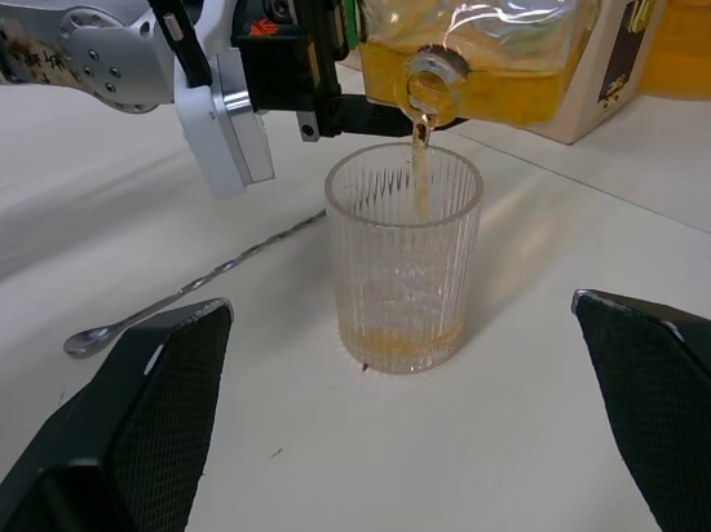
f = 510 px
> For this image, determine the depth of the spot at (681,412). Use inches.
2.8 inches, roughly.
> The spot at (56,337) and the spot at (97,44): which of them is farther from the lens?
the spot at (56,337)
> the camera and the spot at (556,251) less than 5.4 inches apart?
No
